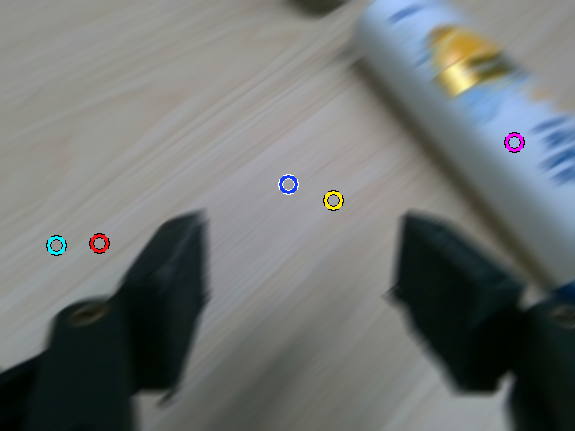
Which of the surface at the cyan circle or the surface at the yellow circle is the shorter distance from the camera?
The surface at the cyan circle and the surface at the yellow circle differ in depth, and the closer of them is the surface at the cyan circle.
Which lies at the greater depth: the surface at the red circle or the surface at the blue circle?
When the surface at the red circle and the surface at the blue circle are compared by camera distance, the farther is the surface at the blue circle.
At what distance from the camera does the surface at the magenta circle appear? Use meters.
Along the camera's viewing axis, the surface at the magenta circle is 0.151 meters out.
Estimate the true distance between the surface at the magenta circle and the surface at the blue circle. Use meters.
A straight line from the surface at the magenta circle to the surface at the blue circle would be 0.089 meters long.
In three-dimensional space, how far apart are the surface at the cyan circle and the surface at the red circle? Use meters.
In the real scene, the surface at the cyan circle and the surface at the red circle are separated by 0.016 meters, point to point.
